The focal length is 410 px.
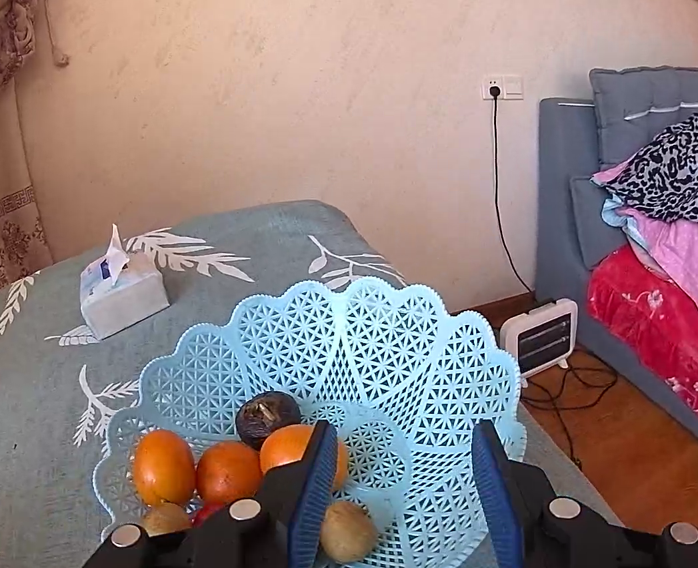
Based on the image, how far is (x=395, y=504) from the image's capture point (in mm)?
177

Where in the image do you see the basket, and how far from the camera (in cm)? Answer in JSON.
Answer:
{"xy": [393, 326], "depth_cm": 24.7}

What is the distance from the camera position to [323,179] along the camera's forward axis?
121.7 cm

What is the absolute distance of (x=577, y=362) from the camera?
1255 millimetres

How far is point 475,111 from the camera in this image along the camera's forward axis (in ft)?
4.091

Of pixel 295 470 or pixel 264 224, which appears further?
pixel 264 224

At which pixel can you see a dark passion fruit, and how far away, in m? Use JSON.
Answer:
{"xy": [267, 418], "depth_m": 0.214}

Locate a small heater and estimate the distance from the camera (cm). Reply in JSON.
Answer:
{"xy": [546, 333], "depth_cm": 118.9}

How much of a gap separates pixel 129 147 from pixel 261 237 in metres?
0.805

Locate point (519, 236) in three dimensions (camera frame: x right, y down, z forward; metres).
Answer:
(0.647, -0.194, 1.479)

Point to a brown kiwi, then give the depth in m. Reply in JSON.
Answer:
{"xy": [347, 531], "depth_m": 0.147}

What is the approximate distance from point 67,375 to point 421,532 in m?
0.350

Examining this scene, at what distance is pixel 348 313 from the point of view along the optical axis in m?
0.263

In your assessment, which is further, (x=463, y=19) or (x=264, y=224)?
(x=463, y=19)

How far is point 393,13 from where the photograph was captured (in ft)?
3.468

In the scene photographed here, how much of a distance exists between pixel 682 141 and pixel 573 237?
555 millimetres

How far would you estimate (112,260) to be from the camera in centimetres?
41.4

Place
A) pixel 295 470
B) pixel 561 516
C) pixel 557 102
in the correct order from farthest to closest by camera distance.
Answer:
pixel 557 102
pixel 295 470
pixel 561 516

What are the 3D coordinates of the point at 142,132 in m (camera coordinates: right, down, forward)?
(-0.601, -0.444, 1.020)

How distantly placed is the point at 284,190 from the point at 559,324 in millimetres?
957

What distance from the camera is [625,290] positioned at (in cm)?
106.3
